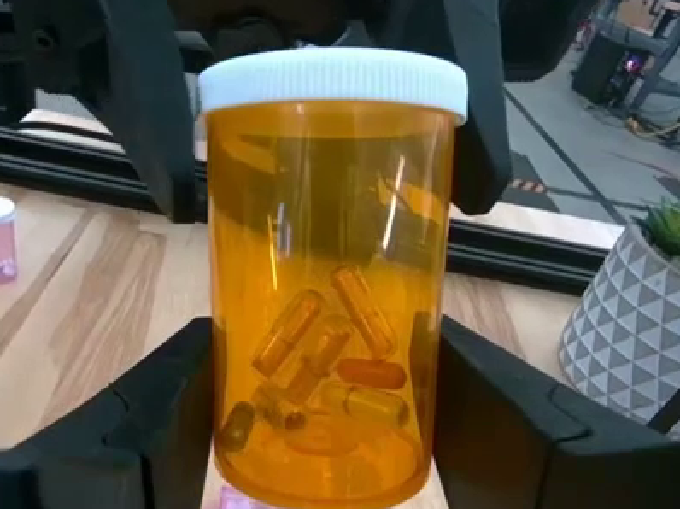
- vertical offset, wrist-cam image, gripper line to the pill-filled bottle seen at (330,286)
Give it in mm.
= 21 up
- What's the distance to the pill-filled bottle seen at (330,286) from the camera position, in mm? Leave out the unit.
= 83
